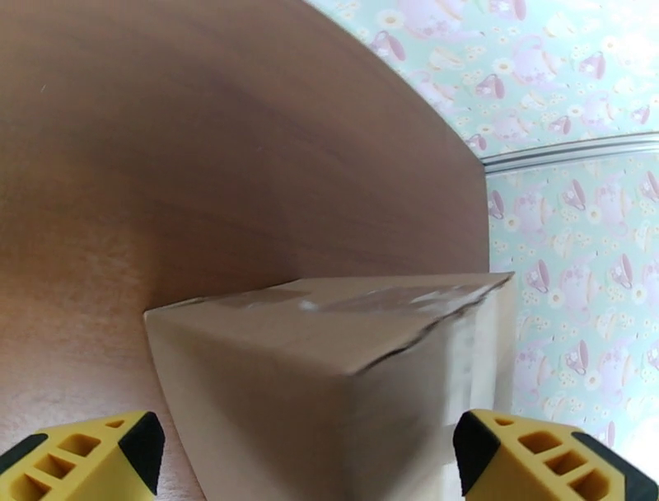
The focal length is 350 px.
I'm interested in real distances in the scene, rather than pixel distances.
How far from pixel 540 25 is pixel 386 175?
1.047 ft

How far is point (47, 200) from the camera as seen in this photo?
0.491 ft

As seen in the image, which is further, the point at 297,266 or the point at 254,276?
the point at 297,266

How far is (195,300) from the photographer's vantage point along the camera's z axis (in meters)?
0.212

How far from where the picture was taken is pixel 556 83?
15.27 inches

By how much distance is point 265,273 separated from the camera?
0.254 meters

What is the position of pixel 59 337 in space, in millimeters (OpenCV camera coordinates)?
(-142, 44, 151)

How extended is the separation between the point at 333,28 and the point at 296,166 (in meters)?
0.197

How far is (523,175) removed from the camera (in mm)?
636

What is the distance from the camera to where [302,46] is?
0.966 ft

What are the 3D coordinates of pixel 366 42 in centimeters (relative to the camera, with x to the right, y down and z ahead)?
(7.6, -30.4, 41.0)

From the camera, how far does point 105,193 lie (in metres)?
0.176

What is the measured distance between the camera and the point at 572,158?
1.765ft

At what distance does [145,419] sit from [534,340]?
2.300 feet

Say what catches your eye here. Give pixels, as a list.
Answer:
- box (330, 370)

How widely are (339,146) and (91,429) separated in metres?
0.306

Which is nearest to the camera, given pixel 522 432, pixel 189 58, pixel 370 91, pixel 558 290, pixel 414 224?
pixel 522 432

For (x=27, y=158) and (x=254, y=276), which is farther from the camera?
(x=254, y=276)
